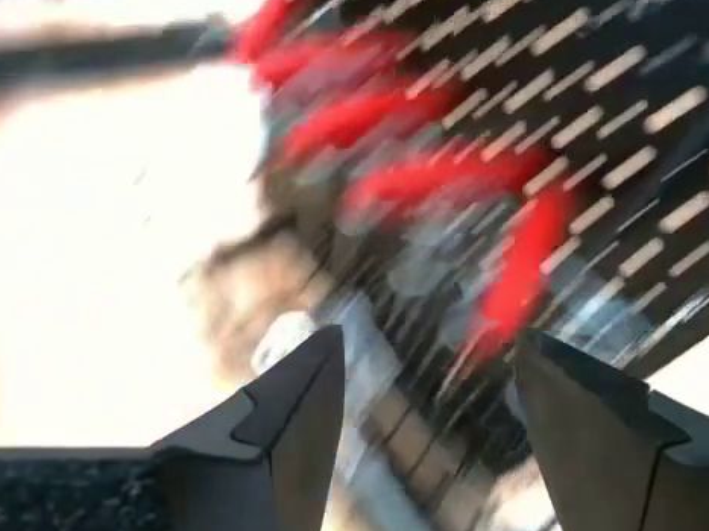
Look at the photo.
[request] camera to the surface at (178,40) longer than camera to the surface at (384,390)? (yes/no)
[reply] yes
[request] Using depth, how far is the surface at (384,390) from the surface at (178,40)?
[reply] approx 54 centimetres
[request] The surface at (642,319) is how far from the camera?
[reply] 19 centimetres from the camera.
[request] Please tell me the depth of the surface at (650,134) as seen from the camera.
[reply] About 16 centimetres from the camera.
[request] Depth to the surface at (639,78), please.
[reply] Estimated at 16 centimetres.
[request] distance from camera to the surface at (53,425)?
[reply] I'd say 34 centimetres.
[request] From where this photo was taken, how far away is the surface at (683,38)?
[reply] The camera is 15 centimetres from the surface at (683,38).
